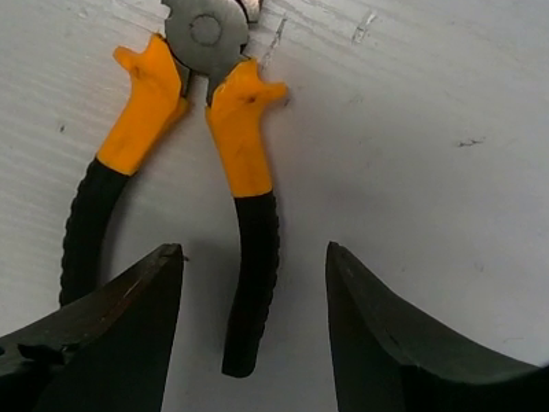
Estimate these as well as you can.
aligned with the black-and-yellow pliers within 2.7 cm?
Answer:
No.
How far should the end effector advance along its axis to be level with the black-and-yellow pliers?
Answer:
Roughly 4.3 cm ahead of the tips.
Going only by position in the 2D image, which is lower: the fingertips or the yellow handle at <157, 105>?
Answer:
The fingertips are lower in the 2D image.
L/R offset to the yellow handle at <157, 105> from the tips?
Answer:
Around 2.5 cm left.
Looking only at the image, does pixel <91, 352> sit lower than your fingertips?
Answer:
Yes.
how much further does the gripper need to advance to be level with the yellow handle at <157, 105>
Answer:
2.7 cm more.
